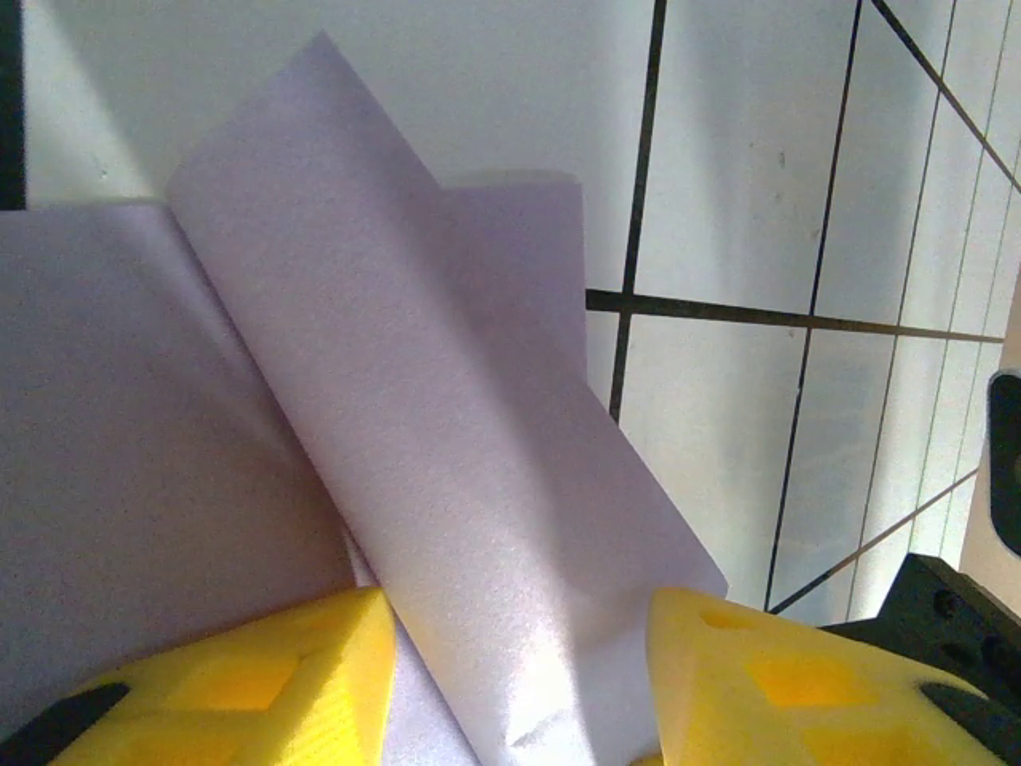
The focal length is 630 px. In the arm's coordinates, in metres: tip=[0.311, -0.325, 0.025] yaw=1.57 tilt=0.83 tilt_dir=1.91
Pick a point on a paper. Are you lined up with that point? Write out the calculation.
Paper: at (519, 535)
Where the gripper would land if lowered straight down: (517, 616)
Error right in the picture ≈ -0.004 m
Error up in the picture ≈ 0.015 m
Picture right, in the arm's axes = (cos(yaw), sin(yaw)) = (cos(1.57), sin(1.57)) = (0.001, 1.000)
Picture up, in the arm's axes = (-sin(yaw), cos(yaw)) = (-1.000, 0.001)
Move = error right * picture right + error up * picture up = -0.004 * (0.001, 1.000) + 0.015 * (-1.000, 0.001) = (-0.015, -0.004) m
New position = tip + move = (0.311, -0.325) + (-0.015, -0.004) = (0.296, -0.329) m
Length of the move = sqrt((-0.015)^2 + (-0.004)^2) = 0.016 m
Lined up (within 0.02 m)? 0.016 < 0.02, so yes
